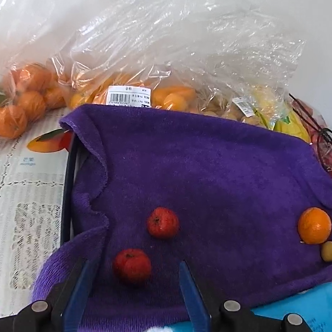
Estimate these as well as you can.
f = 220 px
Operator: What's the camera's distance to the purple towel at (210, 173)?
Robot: 9.7 inches
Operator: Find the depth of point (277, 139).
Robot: 11.9 inches
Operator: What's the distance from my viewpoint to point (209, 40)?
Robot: 9.5 inches
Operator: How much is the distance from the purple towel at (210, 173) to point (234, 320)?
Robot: 7.5 inches
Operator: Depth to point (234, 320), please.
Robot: 2.4 inches
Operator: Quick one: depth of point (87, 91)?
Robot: 9.7 inches
